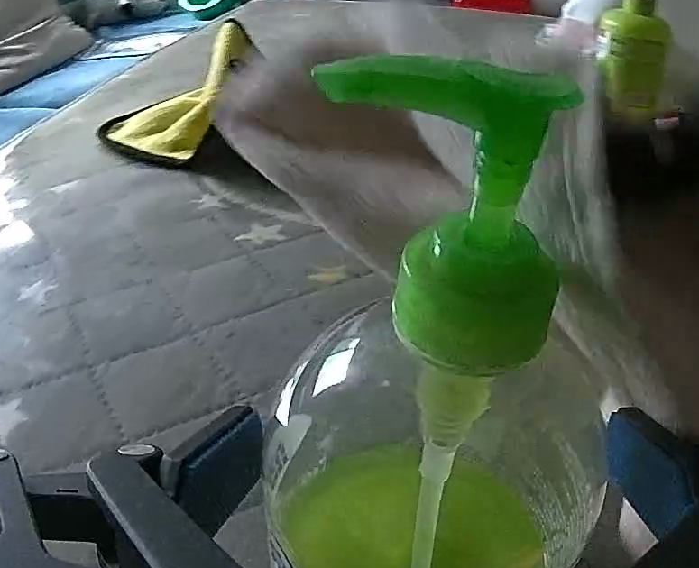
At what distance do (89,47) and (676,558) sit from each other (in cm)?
231.6

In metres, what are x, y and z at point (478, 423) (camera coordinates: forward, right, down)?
(0.123, 0.024, 0.026)

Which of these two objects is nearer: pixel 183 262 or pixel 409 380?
pixel 409 380

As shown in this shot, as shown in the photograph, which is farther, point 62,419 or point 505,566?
point 62,419

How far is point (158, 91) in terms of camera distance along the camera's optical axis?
60.5 cm

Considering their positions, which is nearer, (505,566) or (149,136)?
(505,566)

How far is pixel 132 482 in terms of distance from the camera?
9.4 centimetres

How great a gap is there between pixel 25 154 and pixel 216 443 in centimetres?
44.8

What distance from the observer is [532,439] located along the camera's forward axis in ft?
0.410

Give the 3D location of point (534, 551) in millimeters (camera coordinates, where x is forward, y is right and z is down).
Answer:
(122, 35, 53)

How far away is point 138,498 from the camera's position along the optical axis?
3.49 inches

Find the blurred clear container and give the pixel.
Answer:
(436, 477)

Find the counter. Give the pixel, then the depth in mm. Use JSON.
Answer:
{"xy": [28, 270], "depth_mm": 342}

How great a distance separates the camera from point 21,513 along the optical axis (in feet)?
0.261

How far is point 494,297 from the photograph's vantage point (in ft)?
0.380

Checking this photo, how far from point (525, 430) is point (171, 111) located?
48.5 cm

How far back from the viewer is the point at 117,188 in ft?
1.405

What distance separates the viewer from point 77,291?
0.327m

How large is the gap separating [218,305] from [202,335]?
25 millimetres
